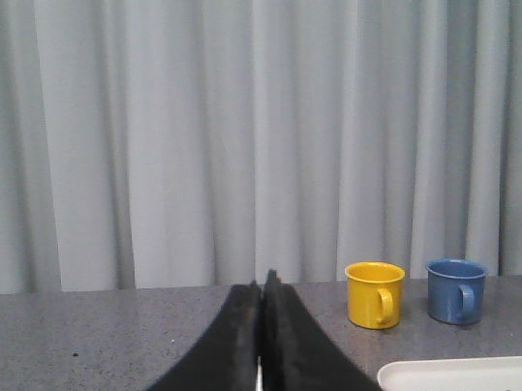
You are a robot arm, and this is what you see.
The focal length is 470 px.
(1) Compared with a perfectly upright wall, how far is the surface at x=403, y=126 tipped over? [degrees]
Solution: 1
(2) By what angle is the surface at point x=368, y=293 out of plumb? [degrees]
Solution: 7
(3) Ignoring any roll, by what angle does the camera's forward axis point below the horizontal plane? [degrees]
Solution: 10
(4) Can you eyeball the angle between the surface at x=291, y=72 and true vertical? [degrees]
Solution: 2
